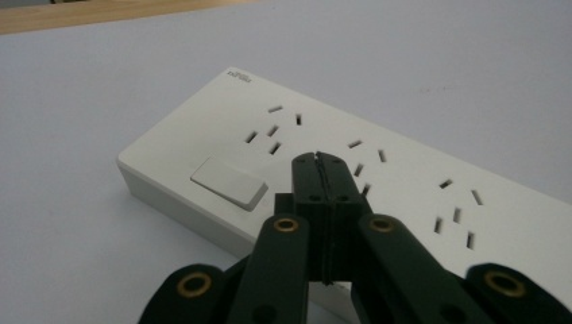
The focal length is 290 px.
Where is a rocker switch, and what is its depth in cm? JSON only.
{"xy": [228, 182], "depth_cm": 11.9}
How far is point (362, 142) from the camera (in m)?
0.143
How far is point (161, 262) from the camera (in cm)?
12.2
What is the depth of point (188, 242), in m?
0.128
